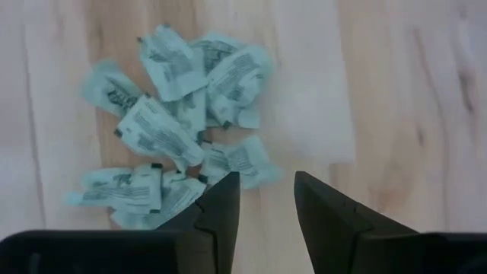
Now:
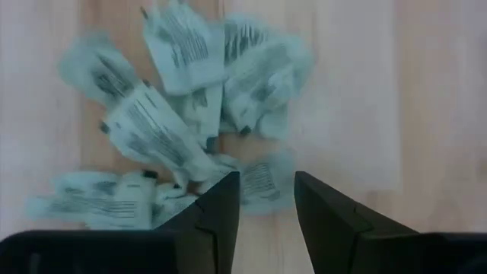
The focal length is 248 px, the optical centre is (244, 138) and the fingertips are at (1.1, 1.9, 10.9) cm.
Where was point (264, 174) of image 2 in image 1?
[244, 156]
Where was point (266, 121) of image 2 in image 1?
[242, 114]
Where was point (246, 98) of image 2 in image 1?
[224, 99]
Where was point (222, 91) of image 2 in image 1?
[205, 95]
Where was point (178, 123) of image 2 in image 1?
[173, 123]
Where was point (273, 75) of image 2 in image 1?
[242, 79]
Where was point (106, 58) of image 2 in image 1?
[113, 79]
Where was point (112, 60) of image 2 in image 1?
[118, 79]
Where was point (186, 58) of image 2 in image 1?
[174, 72]
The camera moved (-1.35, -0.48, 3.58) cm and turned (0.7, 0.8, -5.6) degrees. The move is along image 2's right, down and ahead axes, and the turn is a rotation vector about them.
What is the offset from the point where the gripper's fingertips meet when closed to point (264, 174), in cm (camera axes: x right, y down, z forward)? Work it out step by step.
Same point in image 1: (244, 156)
Lens distortion: small
Without the rotation = (244, 156) rotated by (-0.7, -0.8, 5.6) degrees = (239, 159)
Disparity in x = 239 - 264 = -25 px
Pixels from centre = 239 - 244 = -5 px
Depth = (focal length * move right - pixels from centre * move ahead) / disparity = (248 * (-1.35) - (-5) * 3.58) / (-25) = (-334.8 - (-17.9)) / (-25) = -316.9 / (-25) = 12.7 cm
Right of the camera = (x - centre x) * depth / focal length = (264 - 244) * 12.7 / 248 = 1.0 cm
Down from the camera = (y - centre y) * depth / focal length = (174 - 138) * 12.7 / 248 = 1.8 cm
Offset = (right, down, depth) - fingertips = (1.0, 1.8, 12.7) - (1.1, 1.9, 10.9) = (-0.1, -0.1, 1.8) cm
Between the fingers? no
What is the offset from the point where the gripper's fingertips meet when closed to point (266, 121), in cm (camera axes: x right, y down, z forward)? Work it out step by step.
Same point in image 1: (242, 114)
Lens distortion: small
Without the rotation = (242, 114) rotated by (-0.7, -0.8, 5.6) degrees = (241, 117)
Disparity in x = 241 - 266 = -25 px
Pixels from centre = 241 - 244 = -3 px
Depth = (focal length * move right - pixels from centre * move ahead) / disparity = (248 * (-1.35) - (-3) * 3.58) / (-25) = (-334.8 - (-10.74)) / (-25) = -324.06 / (-25) = 13.0 cm
Right of the camera = (x - centre x) * depth / focal length = (266 - 244) * 13.0 / 248 = 1.2 cm
Down from the camera = (y - centre y) * depth / focal length = (121 - 138) * 13.0 / 248 = -0.9 cm
Offset = (right, down, depth) - fingertips = (1.2, -0.9, 13.0) - (1.1, 1.9, 10.9) = (0.1, -2.8, 2.1) cm
Between the fingers? no
